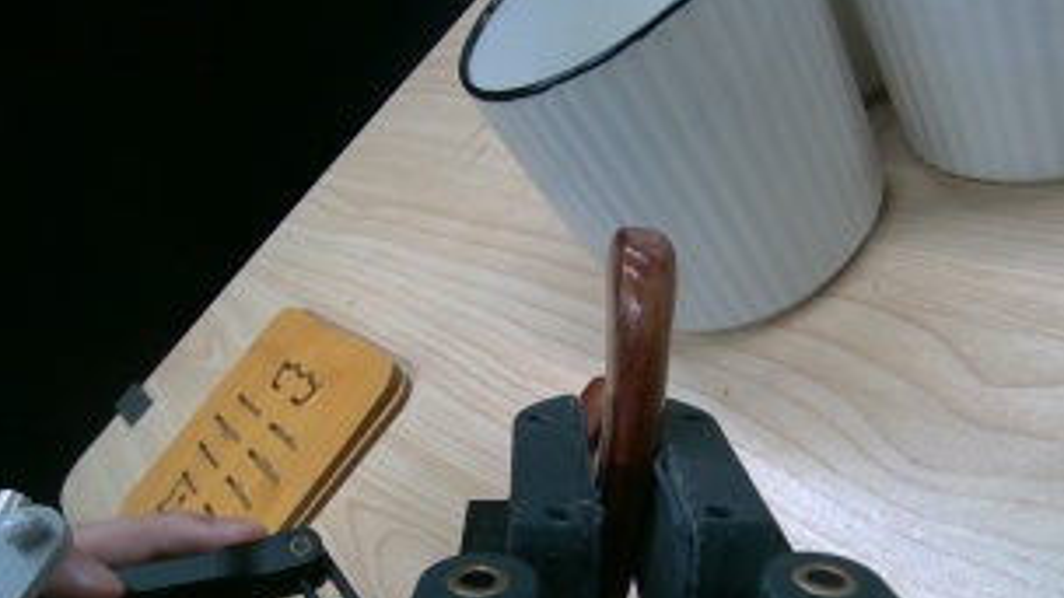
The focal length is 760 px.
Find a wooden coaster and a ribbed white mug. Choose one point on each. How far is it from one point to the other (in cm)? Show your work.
Wooden coaster: at (292, 421), depth ≈ 33.0 cm
Ribbed white mug: at (673, 106), depth ≈ 16.2 cm
Offset across the image ≈ 15.3 cm
Depth offset = 33.0 - 16.2 = 16.8 cm
Straight-line distance = √(offset across the image² + depth offset²) = √(15.3² + 16.8²) = 22.7 cm
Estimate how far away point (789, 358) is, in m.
0.21
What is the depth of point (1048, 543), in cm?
14.6
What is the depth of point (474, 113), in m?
0.42
